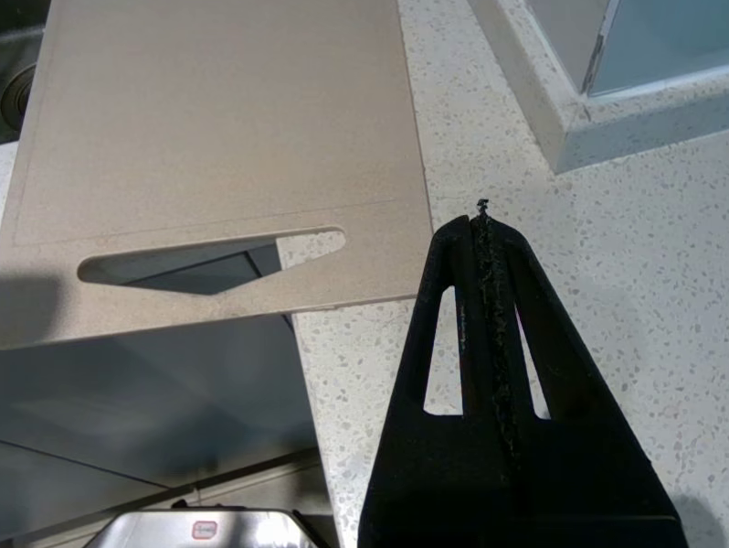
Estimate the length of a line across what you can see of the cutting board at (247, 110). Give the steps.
Physical span ≈ 25.4 cm
Opposite edges: (21, 139), (409, 90)
Apparent span = √((409 - 21)² + (139 - 90)²) = 391 px
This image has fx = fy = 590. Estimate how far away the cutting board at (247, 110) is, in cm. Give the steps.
Distance = focal length × physical span / apparent span = 590 × 25.4 / 391 = 38.3 cm
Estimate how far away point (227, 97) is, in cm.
38.8
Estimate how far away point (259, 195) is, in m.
0.355
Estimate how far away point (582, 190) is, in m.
0.352
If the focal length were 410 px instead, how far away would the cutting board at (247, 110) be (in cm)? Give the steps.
Distance = focal length × physical span / apparent span = 410 × 25.4 / 391 = 26.6 cm
